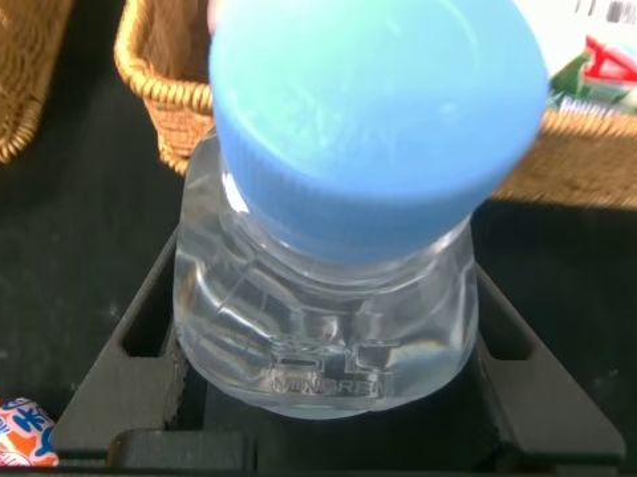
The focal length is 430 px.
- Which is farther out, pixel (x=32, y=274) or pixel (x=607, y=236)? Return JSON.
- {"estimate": "pixel (x=607, y=236)"}
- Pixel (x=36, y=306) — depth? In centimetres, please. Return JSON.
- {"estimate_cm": 18.9}
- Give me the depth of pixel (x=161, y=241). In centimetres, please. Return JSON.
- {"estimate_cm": 20.4}
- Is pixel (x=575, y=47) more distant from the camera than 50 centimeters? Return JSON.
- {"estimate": false}
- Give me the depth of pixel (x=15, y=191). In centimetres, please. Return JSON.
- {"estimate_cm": 20.7}
